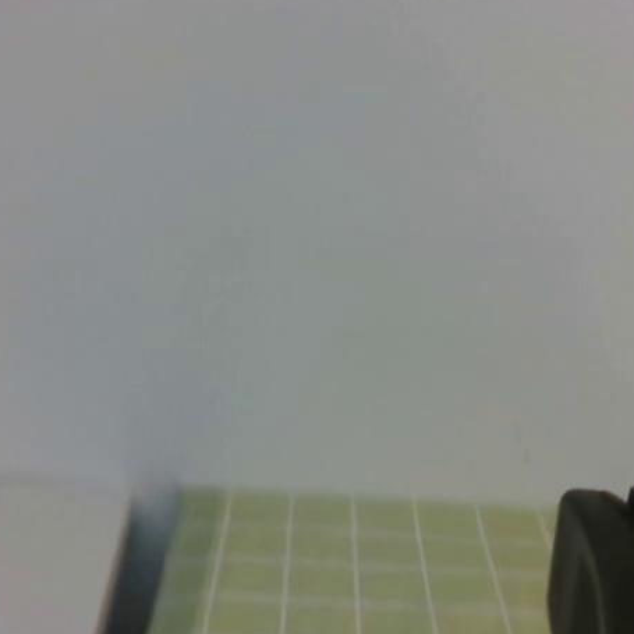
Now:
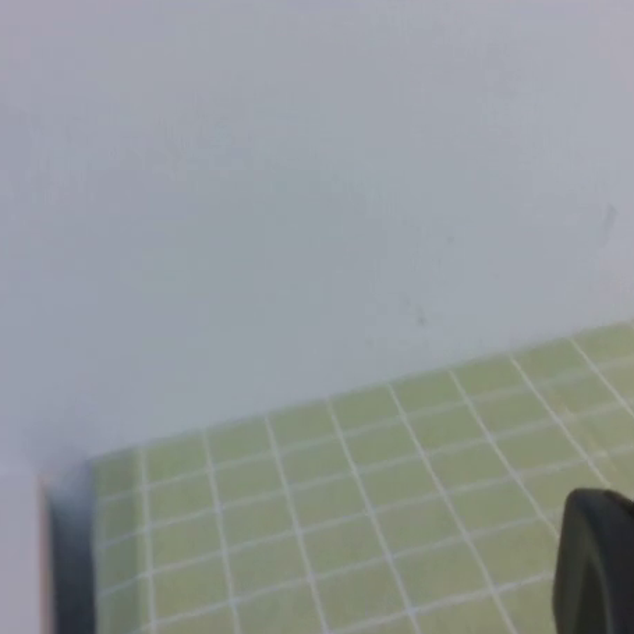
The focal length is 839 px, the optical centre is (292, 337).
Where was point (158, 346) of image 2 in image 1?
[278, 398]
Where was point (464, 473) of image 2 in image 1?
[531, 604]
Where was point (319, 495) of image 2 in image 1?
[386, 580]
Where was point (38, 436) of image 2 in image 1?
[146, 448]
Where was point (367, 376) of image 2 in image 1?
[456, 491]
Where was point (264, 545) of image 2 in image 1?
[323, 607]
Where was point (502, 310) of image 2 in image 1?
[603, 468]
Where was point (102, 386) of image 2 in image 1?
[217, 420]
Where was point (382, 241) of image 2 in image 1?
[509, 366]
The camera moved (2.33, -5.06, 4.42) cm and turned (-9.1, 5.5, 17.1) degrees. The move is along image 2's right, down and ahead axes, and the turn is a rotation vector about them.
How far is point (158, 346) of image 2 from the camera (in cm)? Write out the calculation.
In image 1: (278, 398)
Lens distortion: small
Corrected for the turn = (278, 398) rotated by (9.1, -5.5, -17.1) degrees = (197, 280)
Shift in y = 280 - 346 = -66 px
Pixels from centre = 280 - 337 = -57 px
Depth = (focal length * move down - pixels from centre * move ahead) / shift = (839 * (-5.06) - (-57) * 4.42) / (-66) = (-4245.34 - (-251.94)) / (-66) = -3993.4 / (-66) = 60.5 cm
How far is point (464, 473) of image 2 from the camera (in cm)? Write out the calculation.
In image 1: (531, 604)
Lens distortion: small
Corrected for the turn = (531, 604) rotated by (9.1, -5.5, -17.1) degrees = (486, 395)
Shift in y = 395 - 473 = -78 px
Pixels from centre = 395 - 337 = 58 px
Depth = (focal length * move down - pixels from centre * move ahead) / shift = (839 * (-5.06) - 58 * 4.42) / (-78) = (-4245.34 - 256.36) / (-78) = -4501.7 / (-78) = 57.7 cm
